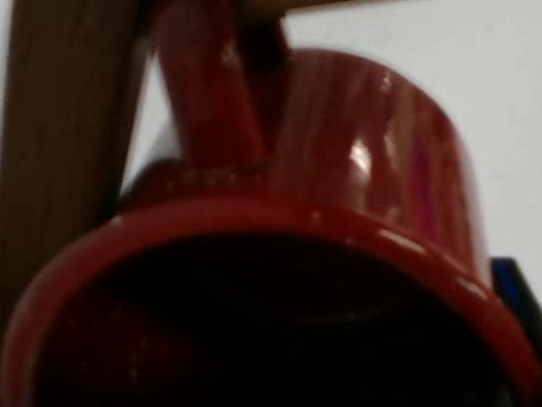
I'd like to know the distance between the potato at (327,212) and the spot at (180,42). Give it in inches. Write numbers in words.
not visible
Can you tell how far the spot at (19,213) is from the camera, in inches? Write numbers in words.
seven inches
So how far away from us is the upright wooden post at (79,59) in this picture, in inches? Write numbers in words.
six inches
